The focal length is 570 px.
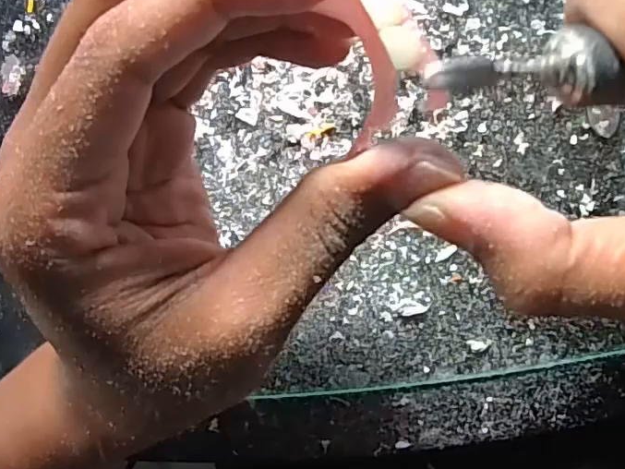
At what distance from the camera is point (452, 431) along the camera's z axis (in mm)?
226

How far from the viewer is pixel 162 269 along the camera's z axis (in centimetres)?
11.5

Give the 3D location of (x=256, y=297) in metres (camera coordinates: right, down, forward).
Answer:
(-0.011, 0.013, 0.113)

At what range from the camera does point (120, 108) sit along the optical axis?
9.2cm

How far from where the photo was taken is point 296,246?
0.11 meters

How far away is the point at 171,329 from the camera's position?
0.11 metres

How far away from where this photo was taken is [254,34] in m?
0.12

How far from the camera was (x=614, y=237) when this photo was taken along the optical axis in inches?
3.91

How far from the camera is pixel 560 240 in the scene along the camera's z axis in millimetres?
97

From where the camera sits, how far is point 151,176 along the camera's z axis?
0.14 meters
